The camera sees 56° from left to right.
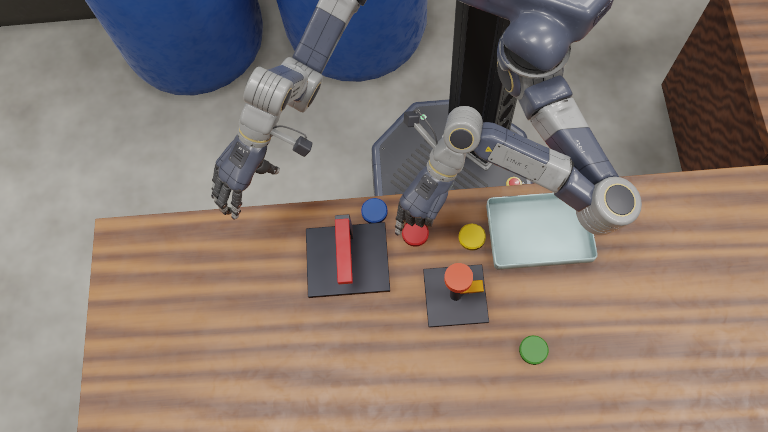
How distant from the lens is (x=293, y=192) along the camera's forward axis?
2.520 meters

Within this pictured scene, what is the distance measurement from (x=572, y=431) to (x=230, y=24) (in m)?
1.720

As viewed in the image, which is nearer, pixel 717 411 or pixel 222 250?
pixel 717 411

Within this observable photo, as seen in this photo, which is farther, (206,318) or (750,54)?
(750,54)

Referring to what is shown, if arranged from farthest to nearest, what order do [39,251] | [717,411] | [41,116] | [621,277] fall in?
1. [41,116]
2. [39,251]
3. [621,277]
4. [717,411]

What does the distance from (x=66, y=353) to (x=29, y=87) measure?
1050mm

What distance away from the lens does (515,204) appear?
163.6cm

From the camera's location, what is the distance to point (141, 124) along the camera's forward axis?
264.8 cm

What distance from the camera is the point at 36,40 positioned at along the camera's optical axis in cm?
280.6

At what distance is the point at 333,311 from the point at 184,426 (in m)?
0.386

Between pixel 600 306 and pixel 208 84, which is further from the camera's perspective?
pixel 208 84

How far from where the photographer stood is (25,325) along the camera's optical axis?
2391mm

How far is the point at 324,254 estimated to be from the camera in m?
1.605

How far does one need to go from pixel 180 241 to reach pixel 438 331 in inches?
24.28

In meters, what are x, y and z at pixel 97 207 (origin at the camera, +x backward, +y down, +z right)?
(-2.534, -0.030, -1.003)

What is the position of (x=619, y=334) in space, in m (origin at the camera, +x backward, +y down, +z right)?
(-1.522, 0.249, 0.495)

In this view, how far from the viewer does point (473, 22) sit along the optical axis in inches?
65.79

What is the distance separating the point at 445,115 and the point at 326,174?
489 mm

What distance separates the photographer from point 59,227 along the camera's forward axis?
2514mm

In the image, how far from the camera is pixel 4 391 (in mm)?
2314

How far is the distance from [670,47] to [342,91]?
121.6 cm

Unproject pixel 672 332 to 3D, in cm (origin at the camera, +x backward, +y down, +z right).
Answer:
(-151.8, 24.4, 60.5)

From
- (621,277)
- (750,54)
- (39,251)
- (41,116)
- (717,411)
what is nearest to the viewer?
(717,411)
